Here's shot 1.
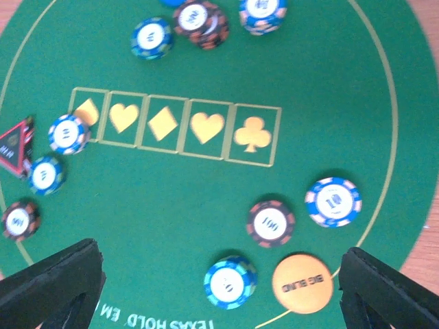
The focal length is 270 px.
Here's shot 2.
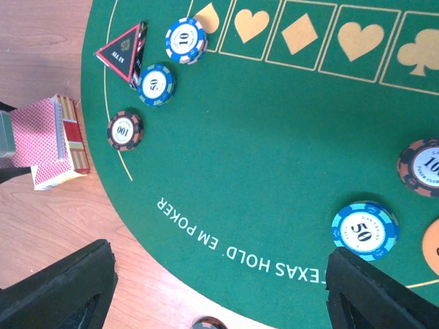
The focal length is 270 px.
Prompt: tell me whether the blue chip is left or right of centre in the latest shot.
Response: Right

